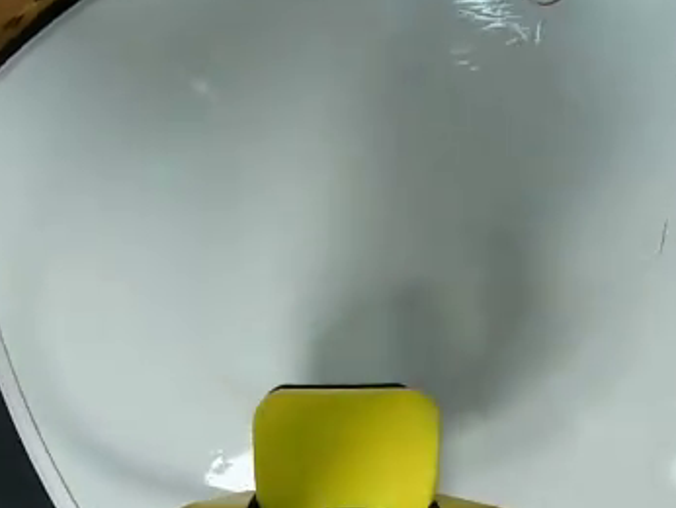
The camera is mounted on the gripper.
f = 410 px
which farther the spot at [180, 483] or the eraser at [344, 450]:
the spot at [180, 483]
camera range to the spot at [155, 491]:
15.3 cm
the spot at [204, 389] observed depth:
16.0 cm
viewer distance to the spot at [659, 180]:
16.5 cm
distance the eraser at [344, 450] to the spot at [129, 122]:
18.6 cm
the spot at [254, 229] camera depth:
17.1 cm
